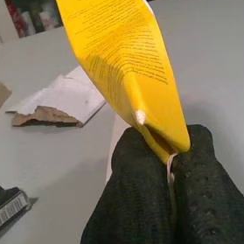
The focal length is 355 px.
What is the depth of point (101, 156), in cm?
30.2
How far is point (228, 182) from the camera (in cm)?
7.3
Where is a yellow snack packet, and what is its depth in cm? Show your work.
Pixel: (115, 41)
Endpoints: (76, 59), (157, 25)
Size in the image = √((157 - 76)² + (59 - 25)²) = 88 px
Physical size ≈ 2.9 cm
Depth = focal length · physical size / size in the image = 355 · 2.9 / 88 = 11.7 cm
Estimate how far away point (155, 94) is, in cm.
9.4
